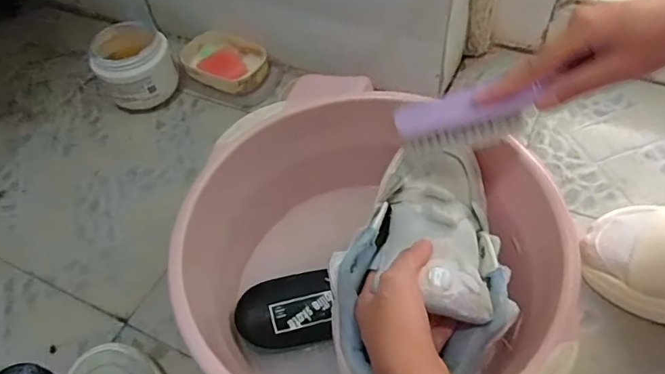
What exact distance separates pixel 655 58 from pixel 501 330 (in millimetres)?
211

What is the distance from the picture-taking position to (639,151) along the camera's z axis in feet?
1.930

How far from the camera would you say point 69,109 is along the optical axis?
0.720 metres

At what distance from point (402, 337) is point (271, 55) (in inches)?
19.62

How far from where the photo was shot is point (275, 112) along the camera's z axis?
0.482m

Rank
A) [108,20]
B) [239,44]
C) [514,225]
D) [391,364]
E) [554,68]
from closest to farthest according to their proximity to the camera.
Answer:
[391,364], [554,68], [514,225], [239,44], [108,20]

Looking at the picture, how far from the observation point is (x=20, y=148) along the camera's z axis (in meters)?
0.685

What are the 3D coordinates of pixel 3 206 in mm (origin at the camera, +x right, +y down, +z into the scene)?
(-395, 23, 612)

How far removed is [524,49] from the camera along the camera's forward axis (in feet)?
2.316

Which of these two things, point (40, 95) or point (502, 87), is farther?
point (40, 95)

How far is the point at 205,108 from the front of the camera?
694 mm

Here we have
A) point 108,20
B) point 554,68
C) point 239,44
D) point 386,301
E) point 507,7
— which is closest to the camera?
point 386,301

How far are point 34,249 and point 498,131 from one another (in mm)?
503

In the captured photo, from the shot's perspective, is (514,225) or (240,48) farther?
(240,48)

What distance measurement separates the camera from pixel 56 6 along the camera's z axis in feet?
2.804

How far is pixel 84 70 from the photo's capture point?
767mm

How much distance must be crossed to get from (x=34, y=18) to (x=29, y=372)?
68.8cm

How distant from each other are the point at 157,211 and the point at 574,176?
1.567 feet

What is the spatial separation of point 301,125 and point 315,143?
25mm

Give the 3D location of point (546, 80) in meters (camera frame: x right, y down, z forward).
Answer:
(0.153, -0.076, 0.364)

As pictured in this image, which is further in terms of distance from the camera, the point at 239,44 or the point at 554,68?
the point at 239,44

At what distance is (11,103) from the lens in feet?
2.414

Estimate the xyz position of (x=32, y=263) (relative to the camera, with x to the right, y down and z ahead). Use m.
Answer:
(-0.327, 0.084, 0.556)
